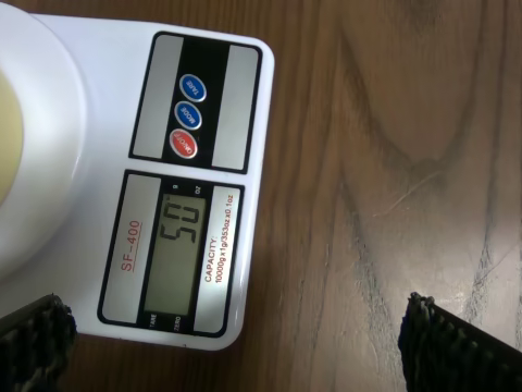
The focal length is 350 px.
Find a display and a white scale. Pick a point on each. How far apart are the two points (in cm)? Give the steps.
Display: at (179, 223), depth ~ 16.0 cm
White scale: at (117, 232), depth ~ 15.8 cm
Difference across the image ~ 2.8 cm
Depth difference = 16.0 - 15.8 = 0.2 cm
Straight-line distance = sqrt(difference across the image**2 + depth difference**2) = sqrt(2.8**2 + 0.2**2) = 2.8 cm
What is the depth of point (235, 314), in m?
0.154
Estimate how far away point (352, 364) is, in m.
0.160
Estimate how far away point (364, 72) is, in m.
0.190
